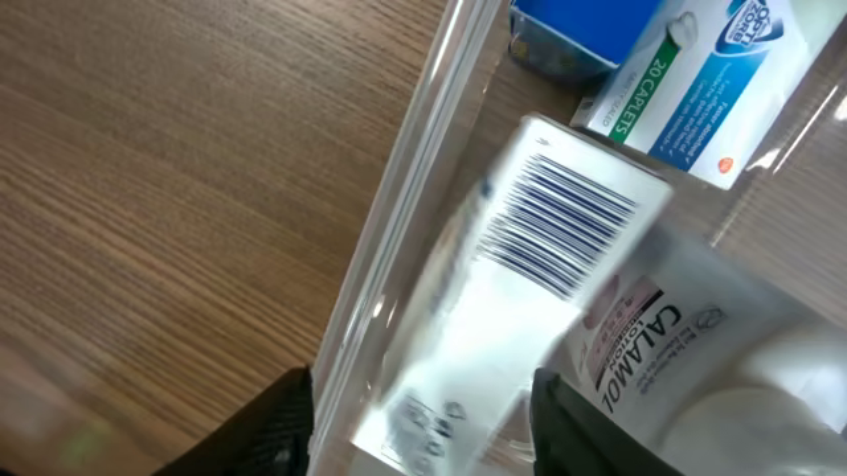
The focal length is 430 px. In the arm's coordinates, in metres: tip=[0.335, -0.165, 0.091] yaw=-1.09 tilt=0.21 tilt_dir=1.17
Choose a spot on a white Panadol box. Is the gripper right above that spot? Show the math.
White Panadol box: at (690, 103)
Where the gripper would land: (452, 249)
Error right in the picture ≈ 0.072 m
Error up in the picture ≈ 0.063 m
Picture right, in the arm's axes = (cos(yaw), sin(yaw)) = (cos(-1.09), sin(-1.09)) = (0.462, -0.887)
Picture up, in the arm's axes = (-sin(yaw), cos(yaw)) = (0.887, 0.462)
Move = error right × picture right + error up × picture up = 0.072 × (0.462, -0.887) + 0.063 × (0.887, 0.462) = (0.089, -0.035) m
Target = tip + move = (0.335, -0.165) + (0.089, -0.035) = (0.424, -0.200) m
Length of the move = √(0.089² + (-0.035)²) = 0.096 m
Lined up (within 0.02 m)? 0.096 ≥ 0.02, so no
